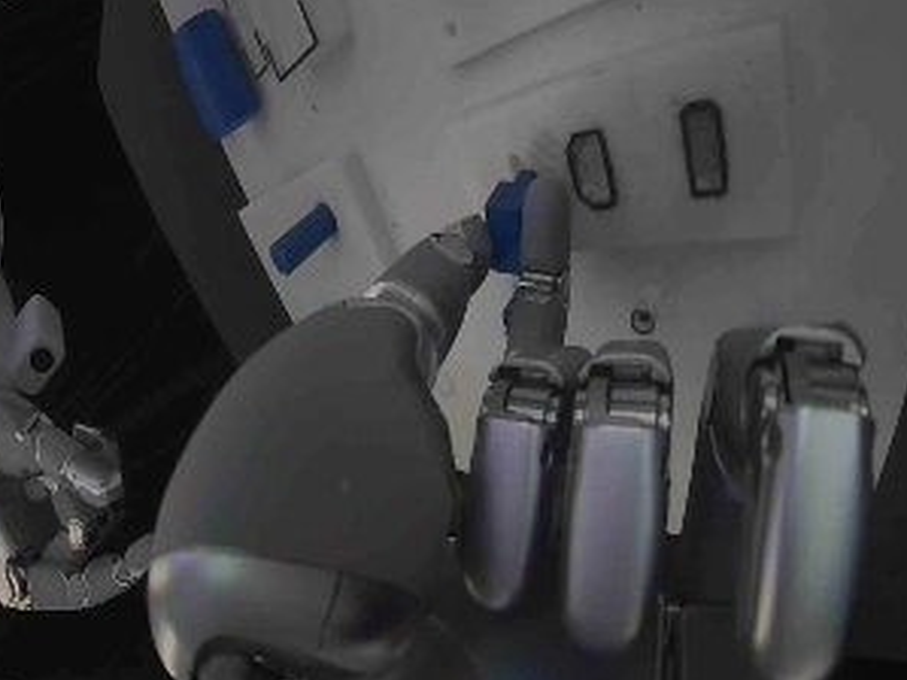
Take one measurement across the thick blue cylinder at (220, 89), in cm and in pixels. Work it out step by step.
Physical span ≈ 6.0 cm
Edge pixels: (190, 21), (237, 126)
Span in pixels = √((237 - 190)² + (126 - 21)²) = 115 px
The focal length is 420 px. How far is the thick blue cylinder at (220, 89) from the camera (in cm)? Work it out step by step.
Distance = focal length × physical span / span in pixels = 420 × 6.0 / 115 = 21.9 cm
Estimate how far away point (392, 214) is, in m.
0.216
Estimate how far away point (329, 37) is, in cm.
15.8
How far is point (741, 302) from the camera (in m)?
0.126
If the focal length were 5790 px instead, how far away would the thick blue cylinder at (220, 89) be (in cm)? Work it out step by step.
Distance = focal length × physical span / span in pixels = 5790 × 6.0 / 115 = 302.1 cm
